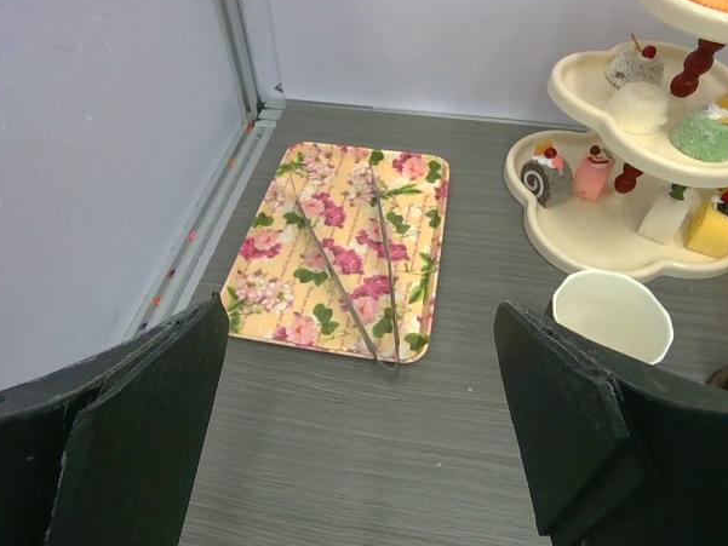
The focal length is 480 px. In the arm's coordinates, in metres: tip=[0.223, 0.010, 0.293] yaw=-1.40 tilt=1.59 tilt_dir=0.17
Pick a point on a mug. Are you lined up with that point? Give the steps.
Mug: pixel (606, 306)
Going straight down, the gripper lands at: (371, 520)
Gap right in the picture ≈ 0.185 m
Gap up in the picture ≈ 0.129 m
Picture right, in the arm's axes = (cos(yaw), sin(yaw)) = (cos(-1.40), sin(-1.40)) = (0.170, -0.985)
Picture up, in the arm's axes = (-sin(yaw), cos(yaw)) = (0.985, 0.170)
Move = gap right × picture right + gap up × picture up = 0.185 × (0.170, -0.985) + 0.129 × (0.985, 0.170) = (0.159, -0.160) m
New position = tip + move = (0.223, 0.010) + (0.159, -0.160) = (0.382, -0.150) m
Length of the move = √(0.159² + (-0.160)²) = 0.226 m
Lined up (within 0.02 m)? 0.226 ≥ 0.02, so no
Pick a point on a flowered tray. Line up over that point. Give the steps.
Flowered tray: pixel (280, 294)
Going straight down, the gripper lands at: (371, 520)
Gap right in the picture ≈ -0.094 m
Gap up in the picture ≈ 0.208 m
Picture right, in the arm's axes = (cos(yaw), sin(yaw)) = (cos(-1.40), sin(-1.40)) = (0.170, -0.985)
Picture up, in the arm's axes = (-sin(yaw), cos(yaw)) = (0.985, 0.170)
Move = gap right × picture right + gap up × picture up = -0.094 × (0.170, -0.985) + 0.208 × (0.985, 0.170) = (0.189, 0.128) m
New position = tip + move = (0.223, 0.010) + (0.189, 0.128) = (0.412, 0.138) m
Length of the move = √(0.189² + 0.128²) = 0.228 m
Already lined up (within 0.02 m)? 0.228 ≥ 0.02, so no
